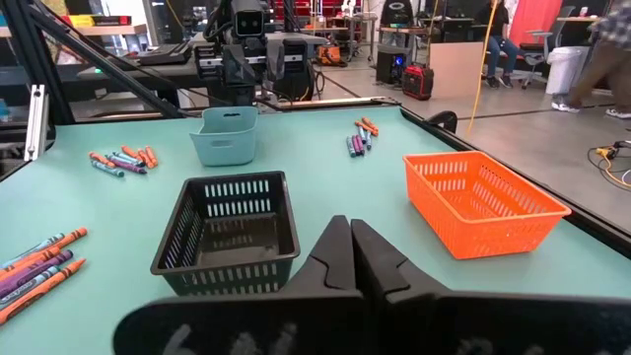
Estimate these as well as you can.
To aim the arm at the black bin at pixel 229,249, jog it 10.4 cm left and 12.7 cm down.
